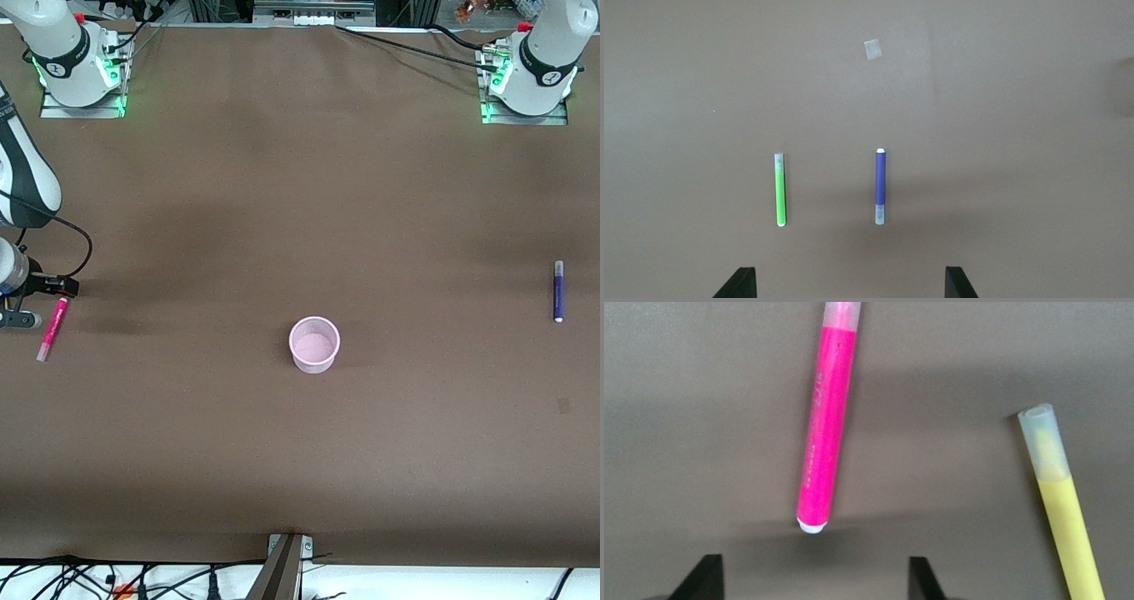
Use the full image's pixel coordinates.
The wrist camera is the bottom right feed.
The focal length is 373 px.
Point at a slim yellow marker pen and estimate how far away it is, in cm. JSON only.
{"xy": [1064, 514], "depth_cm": 18.2}
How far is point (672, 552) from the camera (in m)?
0.194
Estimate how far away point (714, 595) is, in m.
0.143
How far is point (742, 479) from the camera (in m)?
0.185
